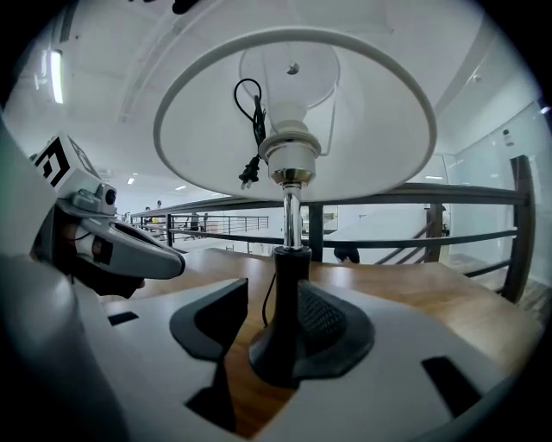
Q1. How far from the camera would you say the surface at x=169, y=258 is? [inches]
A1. 4 inches

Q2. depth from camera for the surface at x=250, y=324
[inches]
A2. 7 inches

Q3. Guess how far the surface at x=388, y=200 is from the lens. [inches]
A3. 17 inches

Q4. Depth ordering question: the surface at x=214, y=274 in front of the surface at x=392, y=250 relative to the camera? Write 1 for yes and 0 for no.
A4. 1

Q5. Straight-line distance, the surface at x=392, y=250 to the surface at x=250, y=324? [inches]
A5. 96 inches

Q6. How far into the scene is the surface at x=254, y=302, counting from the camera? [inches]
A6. 10 inches

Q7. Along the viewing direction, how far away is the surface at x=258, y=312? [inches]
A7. 8 inches

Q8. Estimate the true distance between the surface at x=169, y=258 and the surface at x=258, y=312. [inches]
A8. 7 inches

